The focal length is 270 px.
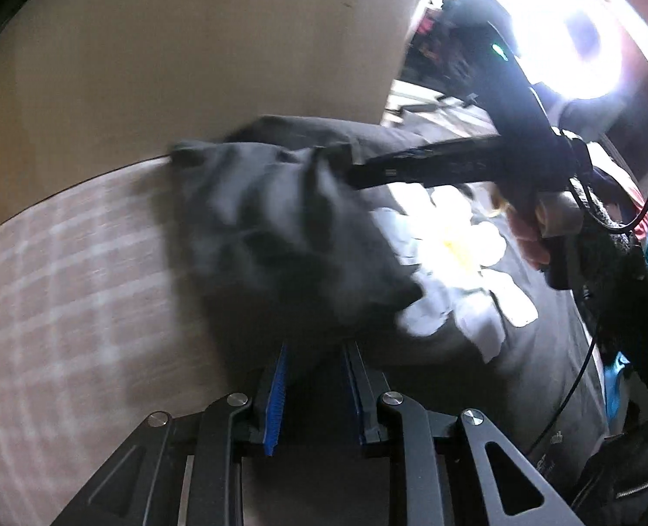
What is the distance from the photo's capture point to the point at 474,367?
0.175 metres

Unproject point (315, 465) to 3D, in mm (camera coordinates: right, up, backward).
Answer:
(-4, -117, -121)

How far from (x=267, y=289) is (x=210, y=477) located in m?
0.122

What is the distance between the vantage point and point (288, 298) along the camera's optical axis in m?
0.161

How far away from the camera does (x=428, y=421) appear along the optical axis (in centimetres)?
6.5

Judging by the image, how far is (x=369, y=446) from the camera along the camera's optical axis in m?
0.065

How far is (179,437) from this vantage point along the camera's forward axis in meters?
0.061

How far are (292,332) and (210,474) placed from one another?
11.0 centimetres

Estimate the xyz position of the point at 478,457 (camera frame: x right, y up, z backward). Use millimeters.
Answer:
(43, -53, -50)

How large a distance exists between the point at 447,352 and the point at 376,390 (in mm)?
113

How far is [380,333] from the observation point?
165mm

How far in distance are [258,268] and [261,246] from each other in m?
0.015

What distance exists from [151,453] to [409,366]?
16.1cm

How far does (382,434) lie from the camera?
0.223 feet

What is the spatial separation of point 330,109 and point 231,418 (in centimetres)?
33.9

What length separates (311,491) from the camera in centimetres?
11.3

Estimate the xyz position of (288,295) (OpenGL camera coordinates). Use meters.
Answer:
(-0.022, -0.020, -0.161)

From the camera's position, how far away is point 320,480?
118 millimetres
